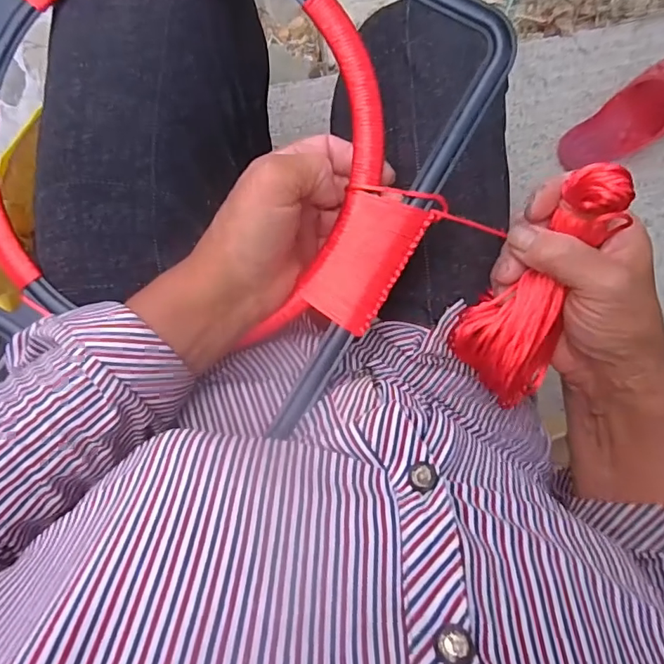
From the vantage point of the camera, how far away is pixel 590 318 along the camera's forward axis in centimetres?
28.8

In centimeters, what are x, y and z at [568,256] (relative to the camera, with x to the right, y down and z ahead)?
(12.7, -4.3, 27.8)

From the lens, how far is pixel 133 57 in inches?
11.47

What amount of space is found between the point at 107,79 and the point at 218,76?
73mm

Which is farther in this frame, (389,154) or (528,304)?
(389,154)

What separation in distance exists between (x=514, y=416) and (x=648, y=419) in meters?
0.078

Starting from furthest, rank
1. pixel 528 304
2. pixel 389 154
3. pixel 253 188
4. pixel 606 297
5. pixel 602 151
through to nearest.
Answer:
pixel 602 151 → pixel 389 154 → pixel 528 304 → pixel 606 297 → pixel 253 188

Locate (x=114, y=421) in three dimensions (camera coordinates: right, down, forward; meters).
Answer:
(-0.116, 0.046, 0.261)

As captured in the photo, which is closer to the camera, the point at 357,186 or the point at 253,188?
the point at 253,188

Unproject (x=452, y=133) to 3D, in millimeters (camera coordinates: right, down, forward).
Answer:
(71, -120, 295)

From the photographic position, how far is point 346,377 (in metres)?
0.331

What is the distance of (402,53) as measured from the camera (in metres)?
0.374

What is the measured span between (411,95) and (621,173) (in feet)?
0.541

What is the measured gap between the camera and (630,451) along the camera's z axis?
0.318 meters

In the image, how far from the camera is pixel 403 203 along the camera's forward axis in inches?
11.86

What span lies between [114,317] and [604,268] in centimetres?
26.4

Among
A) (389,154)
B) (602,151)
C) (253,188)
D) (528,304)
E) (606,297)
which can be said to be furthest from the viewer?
(602,151)

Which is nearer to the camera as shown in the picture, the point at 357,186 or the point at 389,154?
the point at 357,186

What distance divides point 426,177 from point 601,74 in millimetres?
614

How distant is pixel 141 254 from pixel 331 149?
0.141m

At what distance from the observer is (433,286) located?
351mm

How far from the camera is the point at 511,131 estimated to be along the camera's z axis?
0.733 meters

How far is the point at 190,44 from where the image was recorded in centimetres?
30.4
